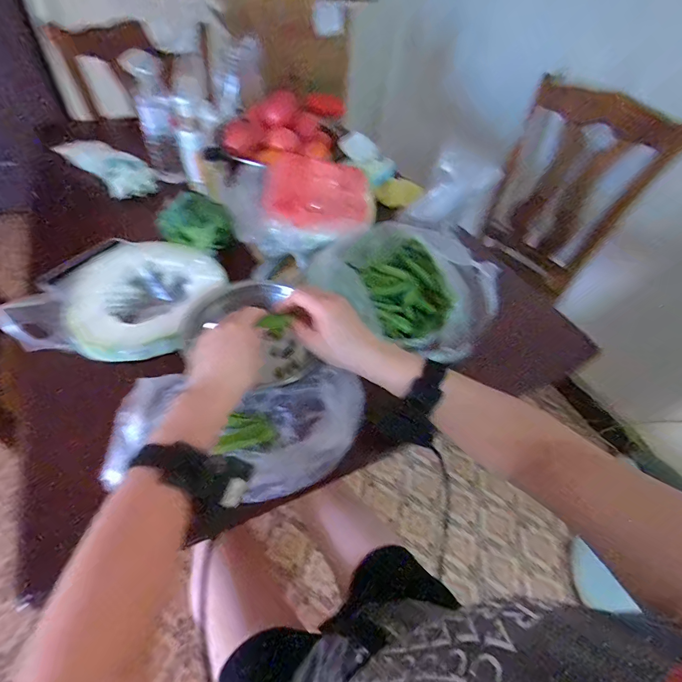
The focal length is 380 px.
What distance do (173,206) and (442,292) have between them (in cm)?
44.8

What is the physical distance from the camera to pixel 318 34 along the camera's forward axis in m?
1.061

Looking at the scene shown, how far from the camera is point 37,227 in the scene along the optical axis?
867 millimetres

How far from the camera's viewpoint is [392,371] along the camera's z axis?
17.12 inches

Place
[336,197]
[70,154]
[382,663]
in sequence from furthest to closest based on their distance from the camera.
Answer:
[70,154], [336,197], [382,663]

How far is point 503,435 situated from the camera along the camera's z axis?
1.337ft

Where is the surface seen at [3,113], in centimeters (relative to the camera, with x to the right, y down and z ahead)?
(-137.8, -93.0, 156.1)

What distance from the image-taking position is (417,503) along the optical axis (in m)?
1.165

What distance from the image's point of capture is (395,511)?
1.149 meters

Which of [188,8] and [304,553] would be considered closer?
[304,553]

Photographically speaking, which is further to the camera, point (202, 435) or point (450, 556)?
point (450, 556)

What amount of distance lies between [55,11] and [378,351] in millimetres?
2116

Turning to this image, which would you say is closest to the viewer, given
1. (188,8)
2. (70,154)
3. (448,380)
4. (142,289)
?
(448,380)

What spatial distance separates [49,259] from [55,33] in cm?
66.4

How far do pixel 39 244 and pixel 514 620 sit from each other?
1076mm

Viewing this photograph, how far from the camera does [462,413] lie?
42.4 centimetres

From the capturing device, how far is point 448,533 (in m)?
1.118

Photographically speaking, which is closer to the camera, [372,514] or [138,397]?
[138,397]

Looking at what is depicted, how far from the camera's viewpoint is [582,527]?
0.383 meters

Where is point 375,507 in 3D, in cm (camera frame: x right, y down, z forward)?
(10.3, 50.2, 115.2)

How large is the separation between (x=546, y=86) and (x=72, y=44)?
4.195 feet

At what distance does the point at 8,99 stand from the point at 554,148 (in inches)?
81.70

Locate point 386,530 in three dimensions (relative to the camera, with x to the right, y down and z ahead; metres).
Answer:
(0.133, 0.555, 1.122)
